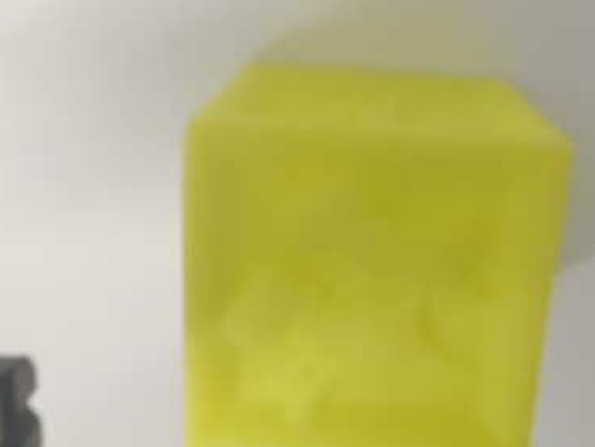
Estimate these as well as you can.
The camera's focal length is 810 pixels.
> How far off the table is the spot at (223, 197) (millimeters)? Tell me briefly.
Measured up from the table, the spot at (223, 197) is at 53 millimeters.
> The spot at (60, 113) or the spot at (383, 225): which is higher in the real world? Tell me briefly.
Of the spot at (60, 113) and the spot at (383, 225), the spot at (383, 225) is higher.
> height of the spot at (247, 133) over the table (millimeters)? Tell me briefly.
Measured up from the table, the spot at (247, 133) is at 51 millimeters.
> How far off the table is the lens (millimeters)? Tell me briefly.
The camera is 157 millimeters above the table.
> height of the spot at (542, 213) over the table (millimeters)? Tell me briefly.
Relative to the table, the height of the spot at (542, 213) is 53 millimeters.
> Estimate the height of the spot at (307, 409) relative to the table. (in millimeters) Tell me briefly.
Measured up from the table, the spot at (307, 409) is at 52 millimeters.
